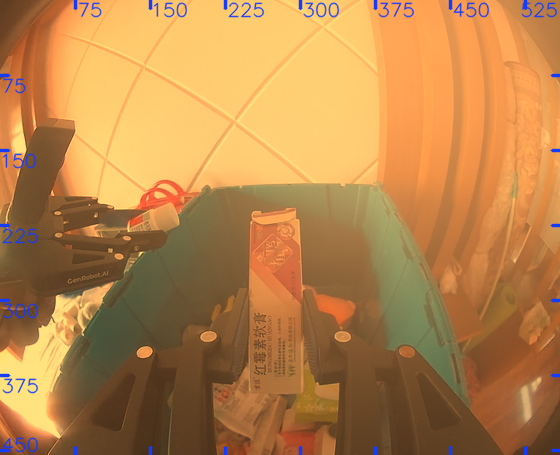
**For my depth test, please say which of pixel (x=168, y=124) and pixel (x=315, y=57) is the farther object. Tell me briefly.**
Pixel (x=168, y=124), by depth.

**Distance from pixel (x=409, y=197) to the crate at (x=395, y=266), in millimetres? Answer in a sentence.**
I'd say 390 millimeters.

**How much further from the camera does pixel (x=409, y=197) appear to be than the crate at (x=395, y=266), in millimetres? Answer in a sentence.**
Pixel (x=409, y=197) sits 278 millimeters further back.

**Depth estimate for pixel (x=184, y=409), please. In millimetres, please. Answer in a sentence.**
It's roughly 41 millimeters from the lens.

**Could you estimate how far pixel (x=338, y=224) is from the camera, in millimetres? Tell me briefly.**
Roughly 472 millimeters from the viewpoint.

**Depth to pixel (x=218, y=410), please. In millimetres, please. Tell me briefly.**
Roughly 229 millimeters from the viewpoint.

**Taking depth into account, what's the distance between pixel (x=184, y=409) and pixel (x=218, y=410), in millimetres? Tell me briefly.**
~279 millimeters

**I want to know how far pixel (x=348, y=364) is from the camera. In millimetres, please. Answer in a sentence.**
I'd say 61 millimeters.

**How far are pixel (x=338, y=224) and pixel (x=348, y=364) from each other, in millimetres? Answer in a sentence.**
My estimate is 433 millimeters.

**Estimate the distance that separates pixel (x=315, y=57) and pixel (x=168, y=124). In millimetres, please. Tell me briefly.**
492 millimeters

